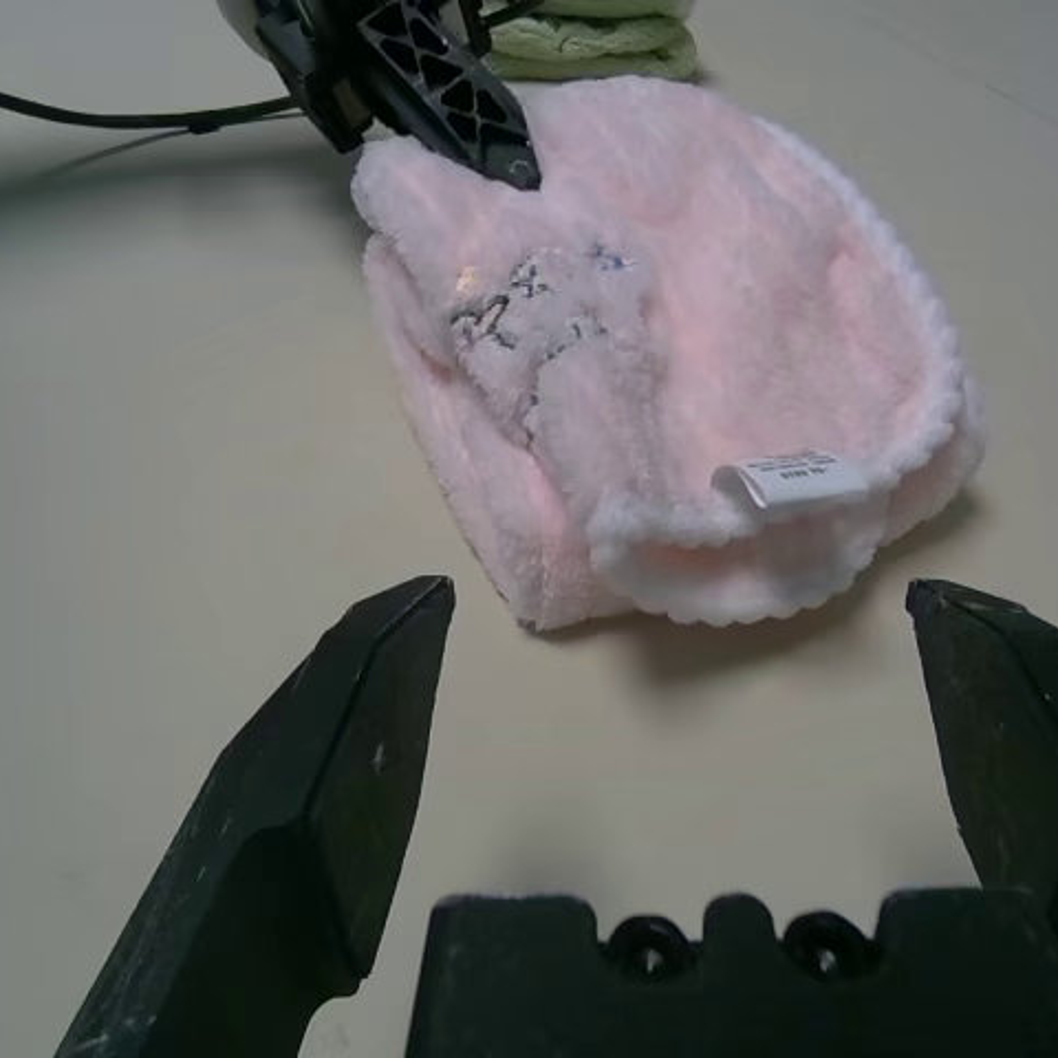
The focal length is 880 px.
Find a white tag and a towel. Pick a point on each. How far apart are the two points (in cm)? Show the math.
White tag: pixel (805, 479), depth ≈ 19.6 cm
Towel: pixel (688, 391), depth ≈ 21.7 cm
Difference in the image plane ≈ 3.3 cm
Depth difference = 21.7 - 19.6 = 2.1 cm
Distance = √(difference in the image plane² + depth difference²) = √(3.3² + 2.1²) = 3.9 cm
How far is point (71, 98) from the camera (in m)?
0.399
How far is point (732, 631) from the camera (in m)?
0.213
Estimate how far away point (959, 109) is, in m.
0.500
